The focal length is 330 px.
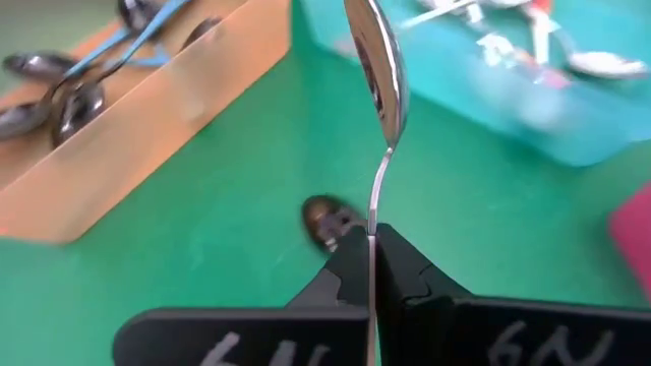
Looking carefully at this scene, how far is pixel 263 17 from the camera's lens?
0.24m

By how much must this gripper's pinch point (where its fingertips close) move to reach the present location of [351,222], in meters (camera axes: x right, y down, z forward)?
(0.003, 0.005, 0.099)

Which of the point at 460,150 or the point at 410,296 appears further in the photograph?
the point at 460,150

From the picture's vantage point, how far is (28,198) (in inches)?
6.98

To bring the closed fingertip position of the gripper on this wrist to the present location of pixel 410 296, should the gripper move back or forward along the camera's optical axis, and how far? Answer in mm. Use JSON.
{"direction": "back", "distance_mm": 48}

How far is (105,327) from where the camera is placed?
19.4 cm

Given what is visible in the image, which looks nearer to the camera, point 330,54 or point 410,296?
point 410,296

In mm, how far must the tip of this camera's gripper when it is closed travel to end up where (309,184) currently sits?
122

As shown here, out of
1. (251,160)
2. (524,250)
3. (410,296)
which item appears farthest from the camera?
(251,160)

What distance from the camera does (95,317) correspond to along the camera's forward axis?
0.648 feet

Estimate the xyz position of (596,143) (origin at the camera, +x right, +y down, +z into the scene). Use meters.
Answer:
(0.166, -0.025, 0.202)

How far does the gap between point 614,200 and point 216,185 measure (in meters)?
0.27

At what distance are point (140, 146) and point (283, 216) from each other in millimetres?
106

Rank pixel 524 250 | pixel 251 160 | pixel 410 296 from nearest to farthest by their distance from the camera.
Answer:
pixel 410 296, pixel 524 250, pixel 251 160

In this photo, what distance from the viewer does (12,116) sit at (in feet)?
0.79

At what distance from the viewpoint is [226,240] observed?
0.701ft

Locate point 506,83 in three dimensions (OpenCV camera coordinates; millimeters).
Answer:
(113, -65, 209)

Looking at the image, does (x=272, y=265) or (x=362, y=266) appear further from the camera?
(x=272, y=265)

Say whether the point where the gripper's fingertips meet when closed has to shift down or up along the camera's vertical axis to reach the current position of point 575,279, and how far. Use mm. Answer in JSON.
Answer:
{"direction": "down", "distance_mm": 37}

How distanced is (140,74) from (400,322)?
0.985 ft

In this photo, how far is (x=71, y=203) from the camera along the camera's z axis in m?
0.20

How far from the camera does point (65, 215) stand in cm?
20.2

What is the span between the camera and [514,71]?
0.654ft

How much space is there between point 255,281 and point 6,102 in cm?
25.6

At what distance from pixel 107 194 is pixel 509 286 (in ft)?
0.86

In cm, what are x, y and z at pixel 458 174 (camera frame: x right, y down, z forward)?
(8.8, -0.7, 22.4)

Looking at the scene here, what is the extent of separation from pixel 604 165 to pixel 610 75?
2.94 inches
